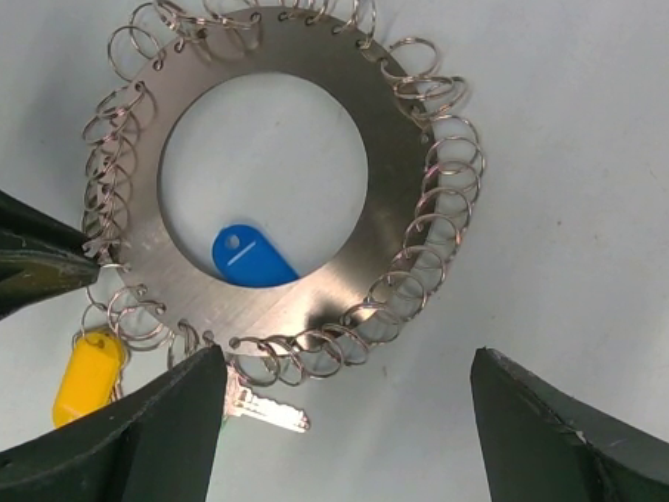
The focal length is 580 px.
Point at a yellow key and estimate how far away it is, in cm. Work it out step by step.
Pixel: (98, 359)
Edges: (66, 373), (112, 388)
Size in the image = √((112 − 66)² + (388 − 373)²) = 48 px
Physical size ≈ 2.0 cm
Distance = focal length × physical size ÷ size in the image = 580 × 2.0 ÷ 48 = 24.2 cm
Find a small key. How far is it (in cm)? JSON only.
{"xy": [242, 402], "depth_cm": 23.6}
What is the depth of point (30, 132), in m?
0.249
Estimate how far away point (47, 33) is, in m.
0.248
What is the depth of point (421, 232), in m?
0.226
